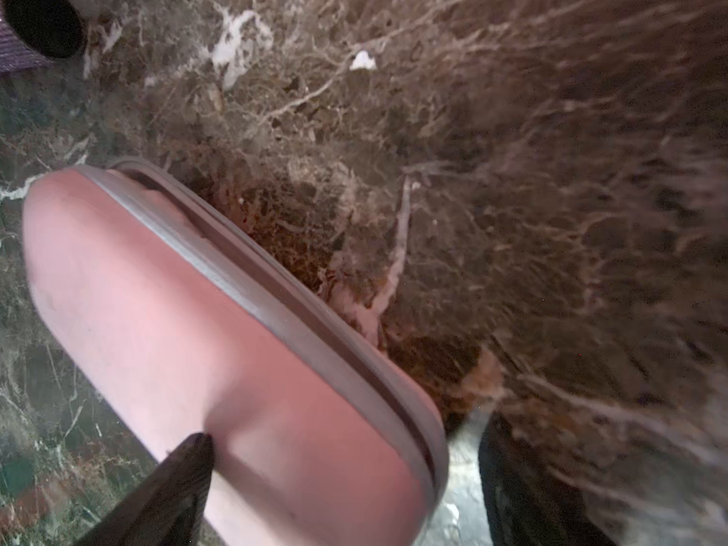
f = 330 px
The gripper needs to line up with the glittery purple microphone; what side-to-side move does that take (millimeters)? left by 167
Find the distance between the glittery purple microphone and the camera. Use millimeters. 162
